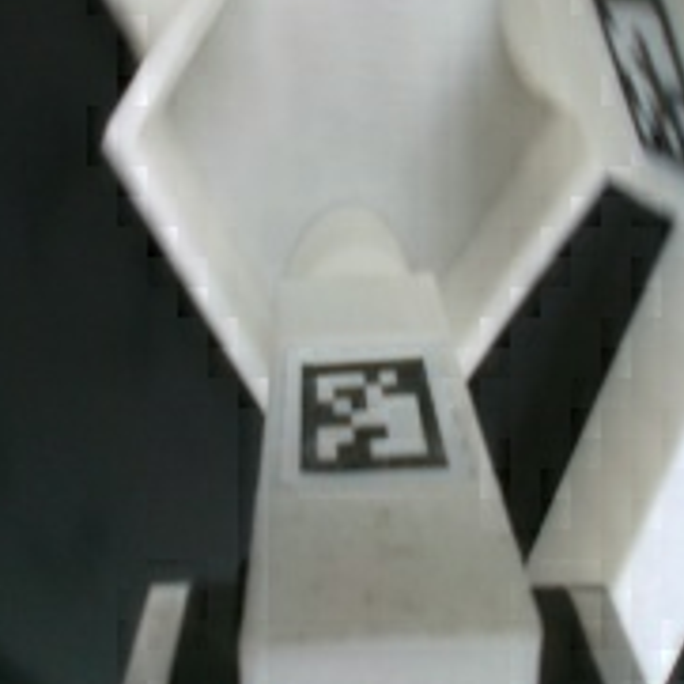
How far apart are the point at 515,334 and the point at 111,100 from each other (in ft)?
0.343

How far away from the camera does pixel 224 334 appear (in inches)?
5.13

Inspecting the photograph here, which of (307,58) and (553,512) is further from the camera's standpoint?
(553,512)

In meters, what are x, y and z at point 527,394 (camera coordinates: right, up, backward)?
(0.049, -0.008, -0.158)

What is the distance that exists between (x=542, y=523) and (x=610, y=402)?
2.6cm

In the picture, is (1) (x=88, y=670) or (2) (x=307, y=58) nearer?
(2) (x=307, y=58)

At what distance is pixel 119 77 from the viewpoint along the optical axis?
0.450 ft

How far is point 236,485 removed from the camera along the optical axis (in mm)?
157

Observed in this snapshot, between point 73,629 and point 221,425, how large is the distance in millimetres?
52

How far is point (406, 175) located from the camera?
0.145 m

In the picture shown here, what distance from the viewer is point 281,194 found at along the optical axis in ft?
0.471

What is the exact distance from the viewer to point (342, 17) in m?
0.137

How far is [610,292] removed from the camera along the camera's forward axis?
0.507ft

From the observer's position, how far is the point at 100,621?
16.1 cm

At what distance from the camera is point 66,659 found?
16.3cm

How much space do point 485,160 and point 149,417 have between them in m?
0.092

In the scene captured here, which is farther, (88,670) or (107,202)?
(88,670)

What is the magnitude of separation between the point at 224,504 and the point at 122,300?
0.129ft

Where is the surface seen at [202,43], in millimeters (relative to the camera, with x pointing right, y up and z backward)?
(-32, 39, -136)

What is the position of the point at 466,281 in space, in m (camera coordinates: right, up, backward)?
(0.030, 0.008, -0.145)

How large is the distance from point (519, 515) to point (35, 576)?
12.9 cm
